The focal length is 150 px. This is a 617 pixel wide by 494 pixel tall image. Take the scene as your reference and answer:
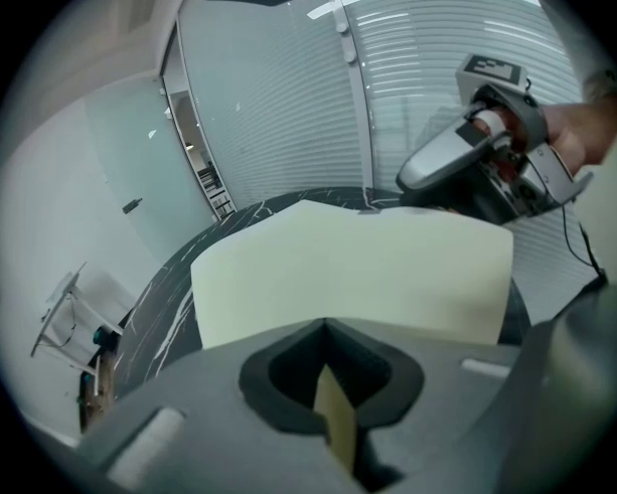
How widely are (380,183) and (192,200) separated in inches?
79.46

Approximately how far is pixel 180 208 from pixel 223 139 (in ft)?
3.999

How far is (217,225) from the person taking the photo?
19.98 inches

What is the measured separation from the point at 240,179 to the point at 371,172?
848 millimetres

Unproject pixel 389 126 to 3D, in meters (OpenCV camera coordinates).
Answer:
(0.218, -0.336, 0.319)

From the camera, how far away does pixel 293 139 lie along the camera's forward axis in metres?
0.523

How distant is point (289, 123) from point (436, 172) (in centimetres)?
60.3

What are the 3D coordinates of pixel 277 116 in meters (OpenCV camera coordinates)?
(-0.131, -0.517, 0.486)

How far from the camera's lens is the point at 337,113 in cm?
37.1

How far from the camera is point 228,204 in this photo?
217.5cm

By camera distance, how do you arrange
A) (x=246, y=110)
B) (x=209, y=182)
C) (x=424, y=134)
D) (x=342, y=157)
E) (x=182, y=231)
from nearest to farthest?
(x=424, y=134)
(x=342, y=157)
(x=246, y=110)
(x=182, y=231)
(x=209, y=182)

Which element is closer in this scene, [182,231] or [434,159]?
[434,159]

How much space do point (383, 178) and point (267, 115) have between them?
53.7cm

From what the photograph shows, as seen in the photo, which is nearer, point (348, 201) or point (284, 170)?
point (348, 201)

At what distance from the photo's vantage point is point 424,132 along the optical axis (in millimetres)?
274

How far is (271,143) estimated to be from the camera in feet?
1.950

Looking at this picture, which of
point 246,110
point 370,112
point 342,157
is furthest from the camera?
point 246,110

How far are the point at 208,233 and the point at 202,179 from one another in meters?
1.851

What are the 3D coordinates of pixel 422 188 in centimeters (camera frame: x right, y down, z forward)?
(9.1, -4.7, 9.9)

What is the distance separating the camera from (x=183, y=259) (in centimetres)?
38.0

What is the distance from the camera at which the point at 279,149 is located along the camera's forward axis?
1.948 ft

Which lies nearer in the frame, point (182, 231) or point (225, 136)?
point (225, 136)

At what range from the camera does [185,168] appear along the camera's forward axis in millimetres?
1399
